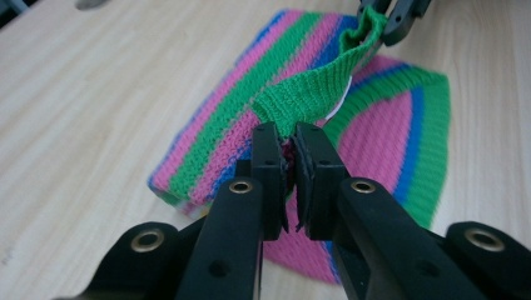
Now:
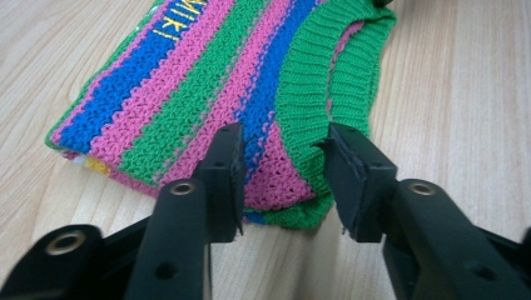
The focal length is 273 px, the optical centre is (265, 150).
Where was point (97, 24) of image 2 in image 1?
[188, 94]
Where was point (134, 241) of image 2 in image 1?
on the gripper
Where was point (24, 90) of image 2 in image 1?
[135, 157]
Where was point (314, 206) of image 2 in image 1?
hidden
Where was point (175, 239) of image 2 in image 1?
on the gripper
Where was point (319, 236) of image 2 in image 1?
out of view
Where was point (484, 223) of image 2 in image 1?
out of view
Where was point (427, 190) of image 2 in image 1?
on the gripper
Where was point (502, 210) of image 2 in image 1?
out of view
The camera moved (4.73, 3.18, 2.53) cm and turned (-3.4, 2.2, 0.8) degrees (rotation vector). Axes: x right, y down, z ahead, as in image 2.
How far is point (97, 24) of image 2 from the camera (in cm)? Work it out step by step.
Same point in image 1: (188, 94)
Lens distortion: small
Without the rotation = (188, 94) rotated by (3.4, -2.2, -0.8) degrees = (174, 77)
Disparity in x = 174 - 97 = 77 px
Pixels from centre = 174 - 265 = -91 px
Depth = (focal length × move right - pixels from centre × move ahead) / disparity = (273 × 4.73 - (-91) × 2.53) / 77 = (1291.29 - (-230.23)) / 77 = 1521.52 / 77 = 19.8 cm
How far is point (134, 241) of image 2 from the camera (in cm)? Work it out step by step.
Same point in image 1: it moves with the camera, so can't triangulate
Depth ≈ 6.5 cm
